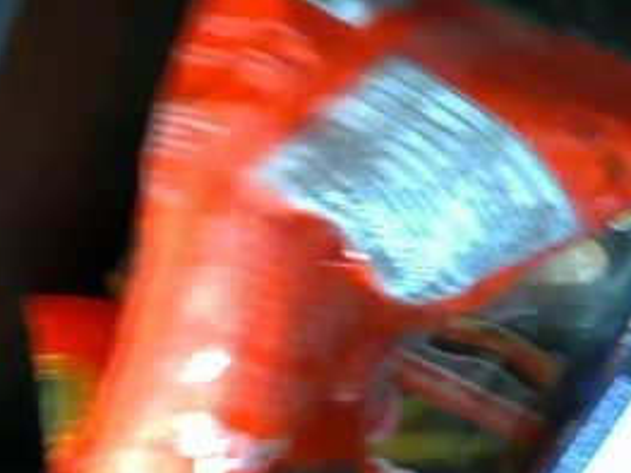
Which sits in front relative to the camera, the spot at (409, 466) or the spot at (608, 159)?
Looks like the spot at (608, 159).

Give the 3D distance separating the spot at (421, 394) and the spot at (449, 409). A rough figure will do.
The distance is about 7 mm.

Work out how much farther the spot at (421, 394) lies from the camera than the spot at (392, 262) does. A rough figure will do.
Just about 46 mm.

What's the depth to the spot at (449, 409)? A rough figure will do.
169 mm, roughly.

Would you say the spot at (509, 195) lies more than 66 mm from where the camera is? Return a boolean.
True

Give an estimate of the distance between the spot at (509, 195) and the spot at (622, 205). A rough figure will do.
Somewhere around 19 mm.

